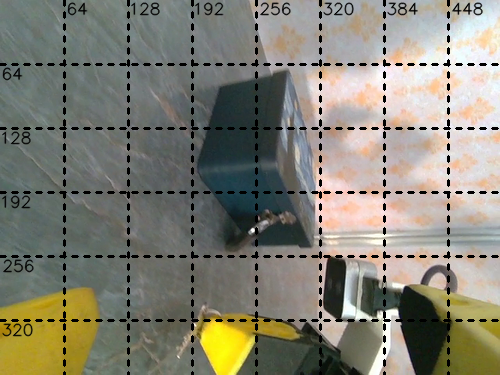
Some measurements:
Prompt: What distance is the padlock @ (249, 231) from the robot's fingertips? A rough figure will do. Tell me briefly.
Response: It's 0.21 meters.

